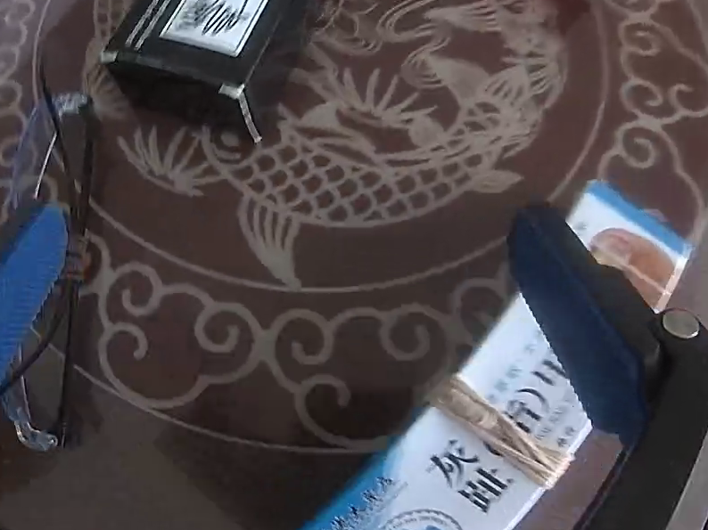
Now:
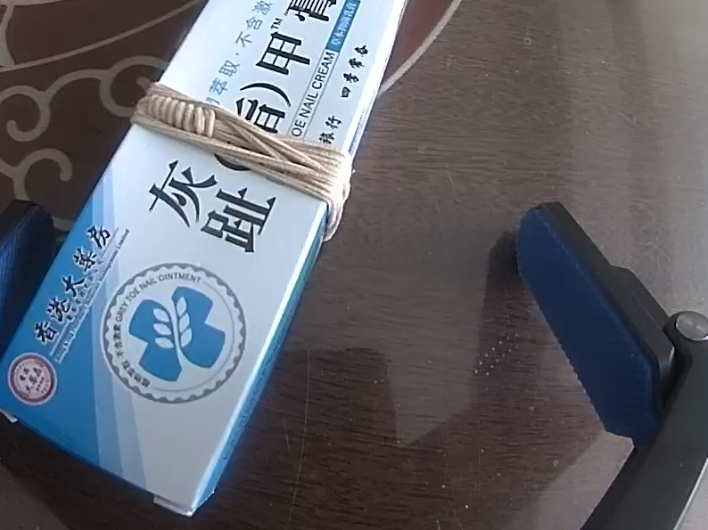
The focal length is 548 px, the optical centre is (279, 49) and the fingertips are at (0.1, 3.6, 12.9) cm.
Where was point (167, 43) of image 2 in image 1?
[445, 296]
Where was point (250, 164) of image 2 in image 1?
[505, 453]
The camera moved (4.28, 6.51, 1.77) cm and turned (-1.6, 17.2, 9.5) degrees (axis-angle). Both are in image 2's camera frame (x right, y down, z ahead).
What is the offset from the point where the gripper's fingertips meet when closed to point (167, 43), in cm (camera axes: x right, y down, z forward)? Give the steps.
Match in image 1: (445, 296)
Lens distortion: too large to triangulate
Depth by eye ≈ 13.9 cm
Right of the camera = (x - centre x) × depth / focal length = (167 - 279) × 13.9 / 548 = -2.8 cm
Down from the camera = (y - centre y) × depth / focal length = (43 - 49) × 13.9 / 548 = -0.2 cm
From the fingertips = (right, down, depth) - fingertips = (-2.8, -0.2, 13.9) - (0.1, 3.6, 12.9) = (-2.9, -3.8, 1.0) cm
Between the fingers? no
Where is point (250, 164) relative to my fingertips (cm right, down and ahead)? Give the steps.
Match in image 1: (505, 453)
Lens distortion: too large to triangulate
Depth by eye ≈ 8.9 cm
Right of the camera = (x - centre x) × depth / focal length = (250 - 279) × 8.9 / 548 = -0.5 cm
Down from the camera = (y - centre y) × depth / focal length = (164 - 49) × 8.9 / 548 = 1.9 cm
From the fingertips = (right, down, depth) - fingertips = (-0.5, 1.9, 8.9) - (0.1, 3.6, 12.9) = (-0.6, -1.7, -4.0) cm
Between the fingers? no
